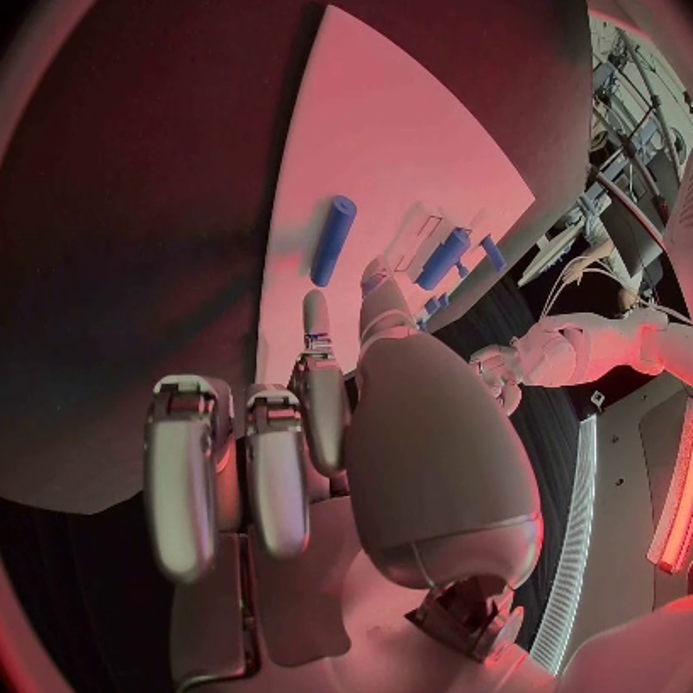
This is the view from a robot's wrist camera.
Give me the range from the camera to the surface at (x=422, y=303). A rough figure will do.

From the lens, the surface at (x=422, y=303) is about 35 centimetres away.

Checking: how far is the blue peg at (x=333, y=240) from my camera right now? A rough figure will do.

The camera sees the blue peg at (x=333, y=240) at a depth of 13 centimetres.

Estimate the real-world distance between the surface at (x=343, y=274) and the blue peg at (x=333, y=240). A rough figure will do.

The distance from the surface at (x=343, y=274) to the blue peg at (x=333, y=240) is 6 centimetres.

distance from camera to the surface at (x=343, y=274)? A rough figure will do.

Along the camera's viewing axis, the surface at (x=343, y=274) is 19 centimetres out.

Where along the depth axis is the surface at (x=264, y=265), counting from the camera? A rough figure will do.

In camera coordinates, the surface at (x=264, y=265) has a depth of 14 centimetres.

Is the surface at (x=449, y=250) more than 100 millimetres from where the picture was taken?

yes

